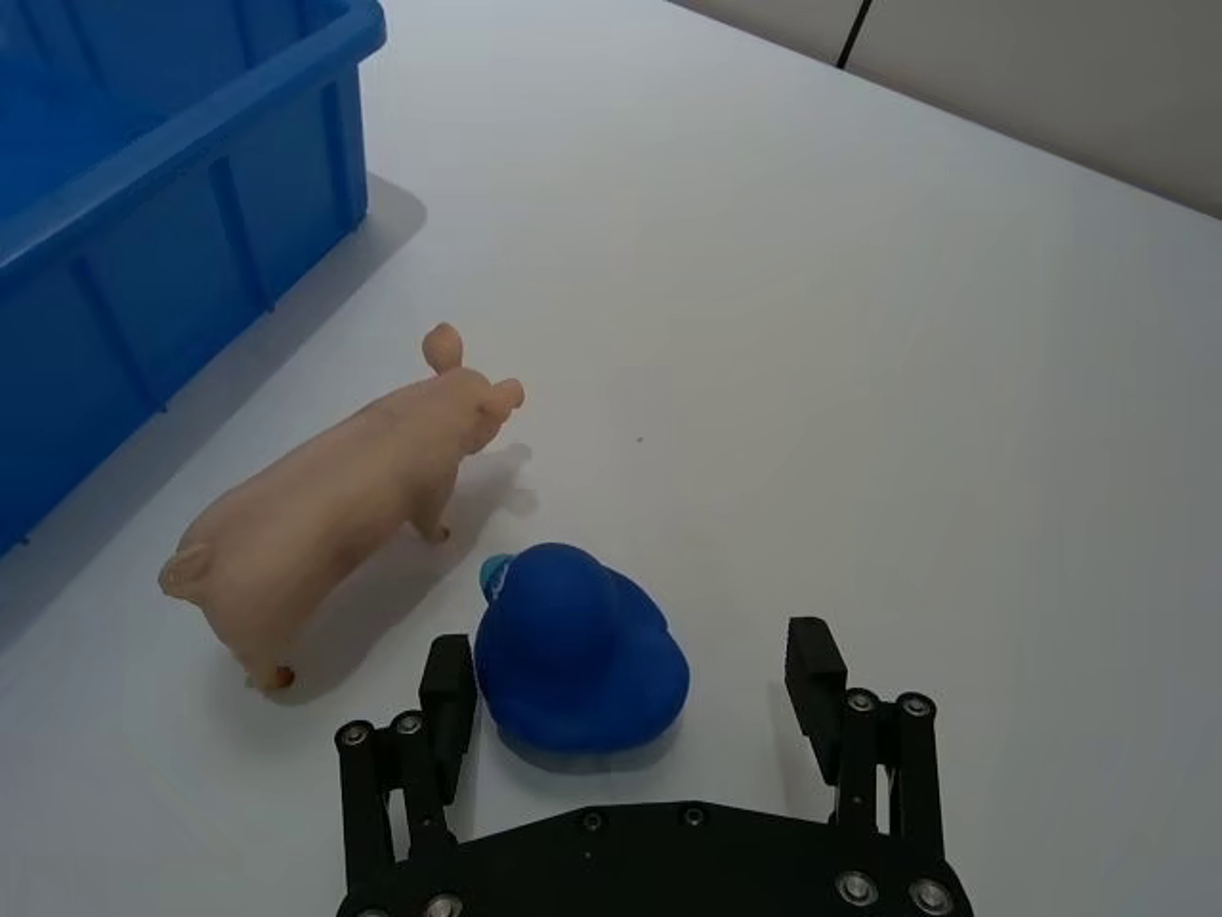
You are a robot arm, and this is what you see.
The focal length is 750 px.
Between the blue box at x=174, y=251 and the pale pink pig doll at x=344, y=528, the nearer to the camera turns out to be the pale pink pig doll.
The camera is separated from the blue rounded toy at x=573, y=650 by 0.157 m.
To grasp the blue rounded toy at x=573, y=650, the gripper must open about 0.048 m.
